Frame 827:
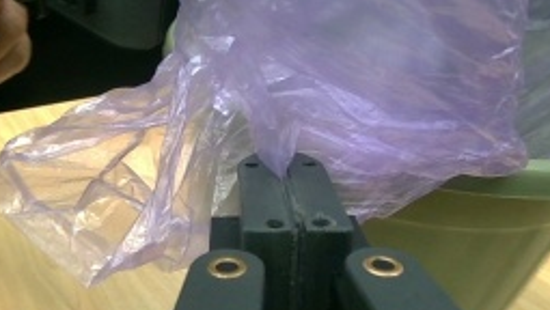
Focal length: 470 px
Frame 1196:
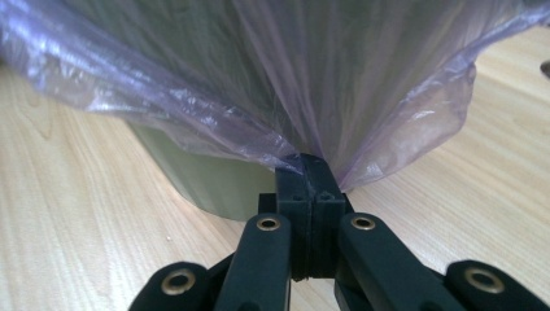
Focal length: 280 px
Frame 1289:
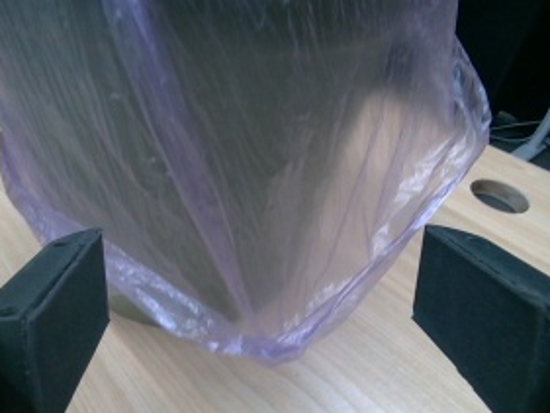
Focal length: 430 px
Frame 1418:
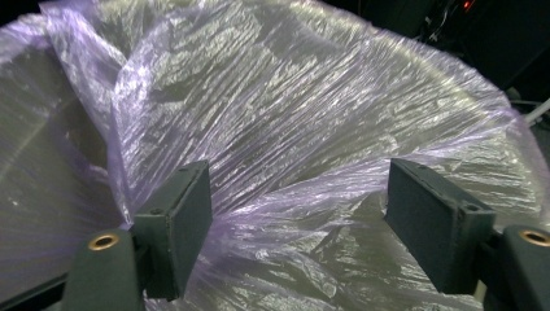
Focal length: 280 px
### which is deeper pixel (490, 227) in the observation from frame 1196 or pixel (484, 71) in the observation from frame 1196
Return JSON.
{"answer": "pixel (484, 71) in the observation from frame 1196"}

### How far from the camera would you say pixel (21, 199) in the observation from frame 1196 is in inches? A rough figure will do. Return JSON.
{"answer_in": 7}

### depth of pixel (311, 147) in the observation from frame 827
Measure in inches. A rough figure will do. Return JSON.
{"answer_in": 4}

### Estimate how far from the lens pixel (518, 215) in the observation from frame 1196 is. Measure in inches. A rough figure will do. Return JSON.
{"answer_in": 7}

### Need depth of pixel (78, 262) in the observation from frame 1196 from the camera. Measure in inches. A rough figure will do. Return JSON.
{"answer_in": 6}

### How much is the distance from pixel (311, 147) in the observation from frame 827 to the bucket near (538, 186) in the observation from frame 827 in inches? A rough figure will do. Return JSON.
{"answer_in": 3}

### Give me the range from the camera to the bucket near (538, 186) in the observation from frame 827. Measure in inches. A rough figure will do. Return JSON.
{"answer_in": 5}

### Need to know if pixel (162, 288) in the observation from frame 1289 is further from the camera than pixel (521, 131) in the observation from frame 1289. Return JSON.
{"answer": false}

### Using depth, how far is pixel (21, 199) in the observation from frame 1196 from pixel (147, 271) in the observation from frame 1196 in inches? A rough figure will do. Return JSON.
{"answer_in": 4}

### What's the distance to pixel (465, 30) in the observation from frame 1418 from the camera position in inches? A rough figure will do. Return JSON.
{"answer_in": 66}

